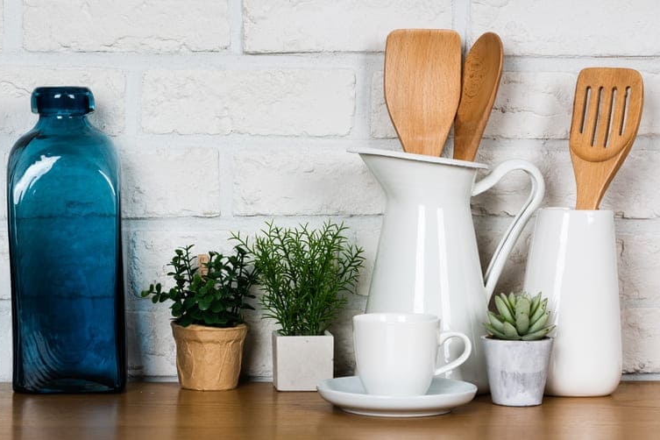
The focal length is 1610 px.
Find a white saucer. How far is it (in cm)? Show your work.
Location: (396, 405)
Opposite edges: (318, 393), (473, 397)
Size in pixels = √((473 − 318)² + (397 − 393)²) = 155 px
True size ≈ 13.1 cm
Distance = focal length × true size ÷ size in pixels = 1610 × 13.1 ÷ 155 = 136.1 cm
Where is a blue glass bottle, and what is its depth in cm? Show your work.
Location: (65, 252)
Opposite edges: (60, 87), (69, 391)
Size in pixels = √((69 − 60)² + (391 − 87)²) = 304 px
True size ≈ 28.1 cm
Distance = focal length × true size ÷ size in pixels = 1610 × 28.1 ÷ 304 = 148.8 cm
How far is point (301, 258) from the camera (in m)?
1.492
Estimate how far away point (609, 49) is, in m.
1.546
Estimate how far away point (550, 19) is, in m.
1.544
